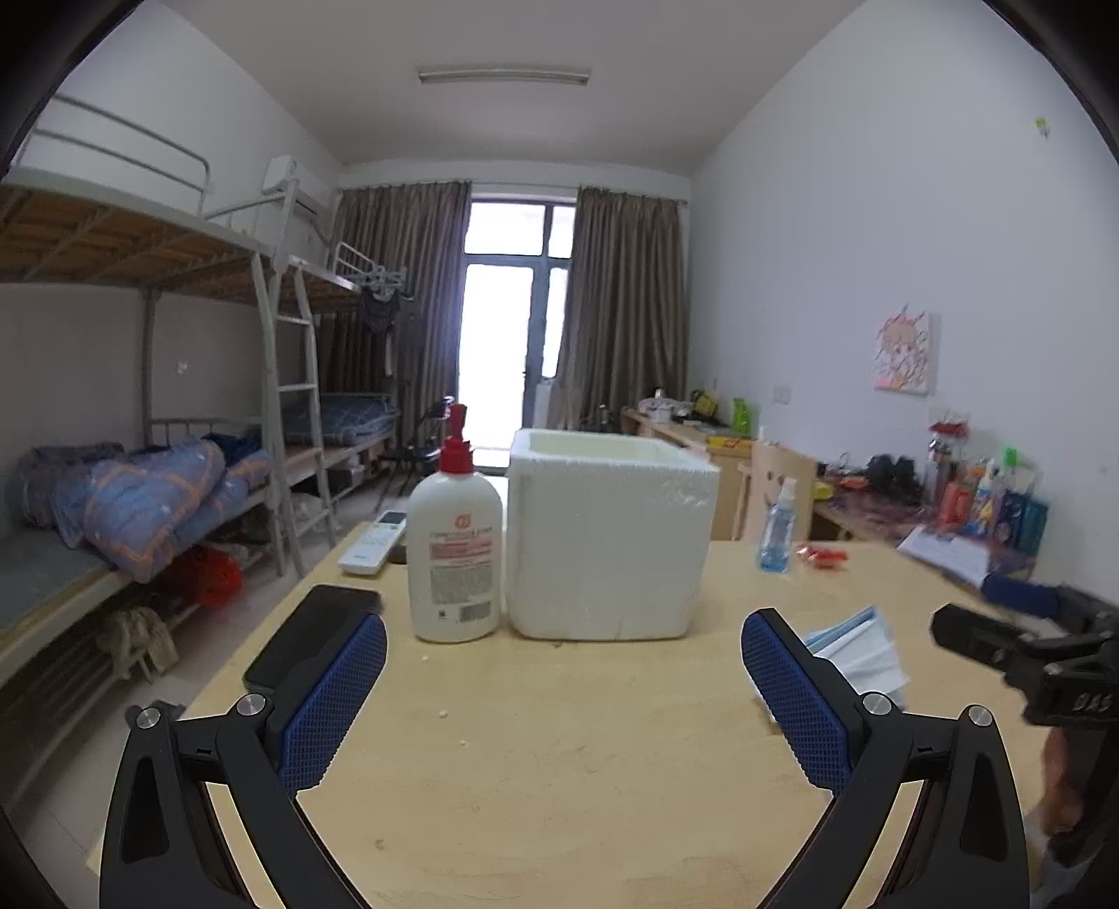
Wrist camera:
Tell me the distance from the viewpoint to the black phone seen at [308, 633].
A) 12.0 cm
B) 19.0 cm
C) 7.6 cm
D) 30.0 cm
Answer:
D
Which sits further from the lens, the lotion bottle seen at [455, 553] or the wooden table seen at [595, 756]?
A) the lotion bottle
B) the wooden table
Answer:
A
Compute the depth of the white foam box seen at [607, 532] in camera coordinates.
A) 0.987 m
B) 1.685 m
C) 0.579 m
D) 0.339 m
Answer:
D
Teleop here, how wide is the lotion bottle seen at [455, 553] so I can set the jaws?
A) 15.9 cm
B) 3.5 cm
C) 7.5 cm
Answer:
C
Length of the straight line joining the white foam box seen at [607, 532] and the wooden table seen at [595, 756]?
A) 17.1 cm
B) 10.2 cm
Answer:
A
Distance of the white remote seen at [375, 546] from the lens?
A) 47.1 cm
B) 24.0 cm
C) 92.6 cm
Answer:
A
